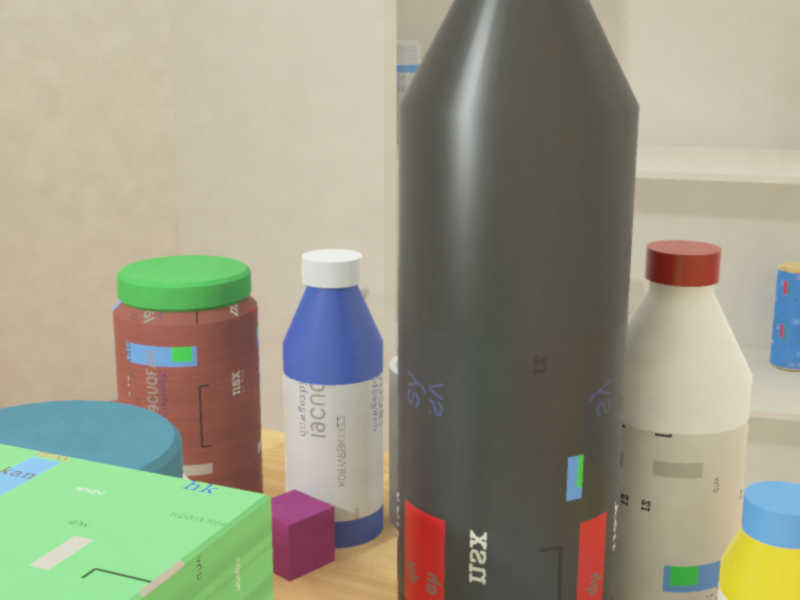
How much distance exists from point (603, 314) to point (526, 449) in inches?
2.18

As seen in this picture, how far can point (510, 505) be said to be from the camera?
0.407 m

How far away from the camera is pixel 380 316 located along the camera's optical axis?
3.539ft

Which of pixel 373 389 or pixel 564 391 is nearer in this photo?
pixel 564 391

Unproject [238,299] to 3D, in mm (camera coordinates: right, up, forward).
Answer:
(-82, 0, 568)

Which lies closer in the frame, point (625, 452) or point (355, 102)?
point (625, 452)

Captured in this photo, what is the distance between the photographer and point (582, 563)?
0.422m

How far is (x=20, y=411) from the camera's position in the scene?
0.354m

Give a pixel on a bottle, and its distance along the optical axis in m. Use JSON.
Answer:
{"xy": [680, 431], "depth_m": 0.447}

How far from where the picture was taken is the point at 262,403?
51.24 inches

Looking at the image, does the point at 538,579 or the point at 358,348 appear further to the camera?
the point at 358,348

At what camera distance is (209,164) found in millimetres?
1321

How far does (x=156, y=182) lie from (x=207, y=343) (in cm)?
240.3

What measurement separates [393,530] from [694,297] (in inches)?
8.80

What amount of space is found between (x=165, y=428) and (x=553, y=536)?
15.4cm

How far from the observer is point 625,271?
40.9 centimetres

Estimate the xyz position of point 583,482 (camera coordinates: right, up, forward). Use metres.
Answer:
(0.067, -0.067, 0.412)

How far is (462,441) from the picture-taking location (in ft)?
1.332
